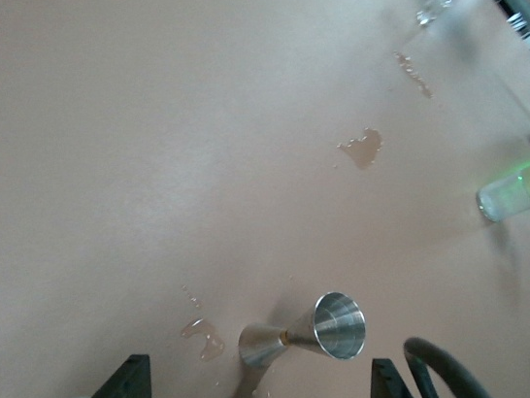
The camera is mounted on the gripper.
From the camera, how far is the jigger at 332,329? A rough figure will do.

0.29 m.

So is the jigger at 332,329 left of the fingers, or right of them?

Right.

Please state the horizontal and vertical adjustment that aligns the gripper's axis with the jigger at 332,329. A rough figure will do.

Right 0.05 m, down 0.02 m.

